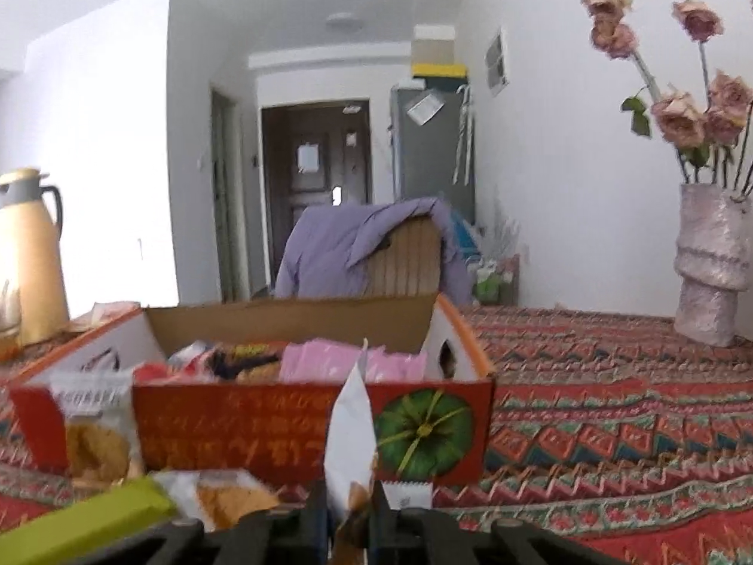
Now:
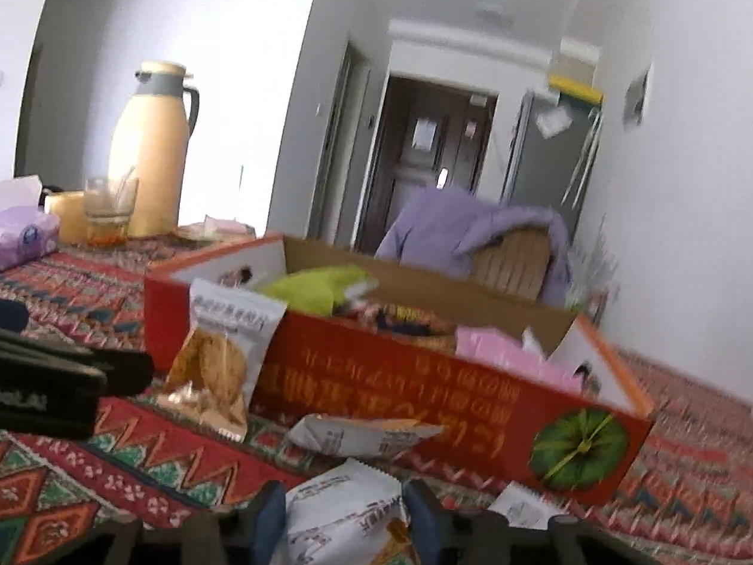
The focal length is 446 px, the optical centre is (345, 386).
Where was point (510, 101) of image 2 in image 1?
[381, 100]
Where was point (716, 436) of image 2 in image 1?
[630, 365]
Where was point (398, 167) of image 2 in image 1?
[291, 196]
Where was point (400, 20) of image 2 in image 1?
[257, 54]
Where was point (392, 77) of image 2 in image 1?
[264, 111]
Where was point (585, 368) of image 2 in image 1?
[447, 346]
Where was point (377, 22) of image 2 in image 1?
[237, 62]
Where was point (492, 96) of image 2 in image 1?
[363, 101]
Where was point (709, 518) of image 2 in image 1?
[622, 455]
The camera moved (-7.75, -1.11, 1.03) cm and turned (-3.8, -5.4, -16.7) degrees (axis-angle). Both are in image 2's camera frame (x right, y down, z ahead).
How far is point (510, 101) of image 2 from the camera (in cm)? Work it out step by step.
In image 1: (381, 100)
Lens distortion: too large to triangulate
Depth by eye: about 367.7 cm
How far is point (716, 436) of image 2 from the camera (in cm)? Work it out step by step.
In image 1: (630, 365)
Lens distortion: too large to triangulate
Depth by eye: about 38.5 cm
